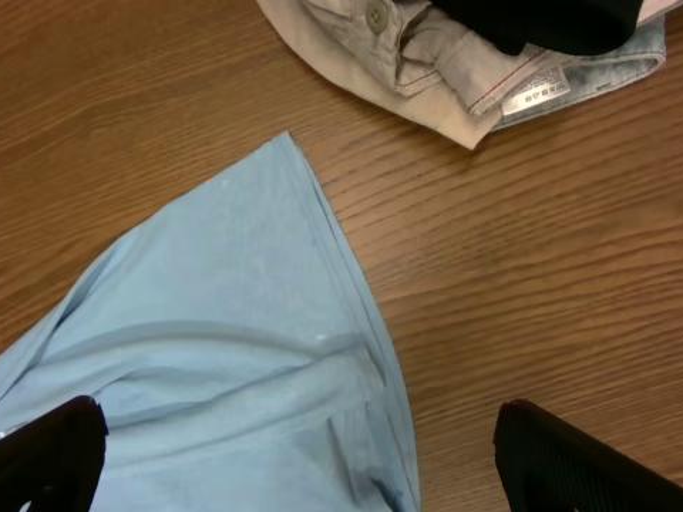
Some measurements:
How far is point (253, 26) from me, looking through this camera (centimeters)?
35.8 cm
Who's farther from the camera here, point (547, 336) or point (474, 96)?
Point (547, 336)
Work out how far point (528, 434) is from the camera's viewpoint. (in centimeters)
8.5 cm
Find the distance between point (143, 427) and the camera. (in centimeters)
33.4 cm
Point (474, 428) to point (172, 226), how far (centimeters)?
26.6 cm
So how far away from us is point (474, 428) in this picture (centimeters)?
33.0 cm
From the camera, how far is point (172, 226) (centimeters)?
35.1 cm
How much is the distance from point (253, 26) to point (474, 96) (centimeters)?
19.4 cm
